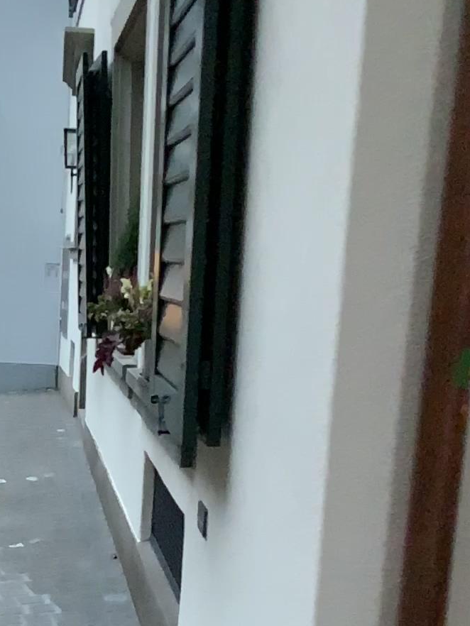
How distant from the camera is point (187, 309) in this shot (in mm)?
2435

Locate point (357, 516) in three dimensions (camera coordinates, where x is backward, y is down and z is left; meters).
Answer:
(-1.68, 0.30, -0.18)

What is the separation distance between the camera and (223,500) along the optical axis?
2.44 metres

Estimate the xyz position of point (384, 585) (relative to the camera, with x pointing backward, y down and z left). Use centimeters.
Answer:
(-166, 41, -22)

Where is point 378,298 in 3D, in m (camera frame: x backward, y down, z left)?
(-1.64, -0.02, -0.21)

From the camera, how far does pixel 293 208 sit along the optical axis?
2.05 metres

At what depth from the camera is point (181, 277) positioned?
2.49m

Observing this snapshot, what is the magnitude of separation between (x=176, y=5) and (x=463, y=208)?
3.67 feet

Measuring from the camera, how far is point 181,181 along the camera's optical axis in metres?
2.51

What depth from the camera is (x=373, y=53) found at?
5.32 ft

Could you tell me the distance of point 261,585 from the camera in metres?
2.06

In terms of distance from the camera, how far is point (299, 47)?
6.87ft

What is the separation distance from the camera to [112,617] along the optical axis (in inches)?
152
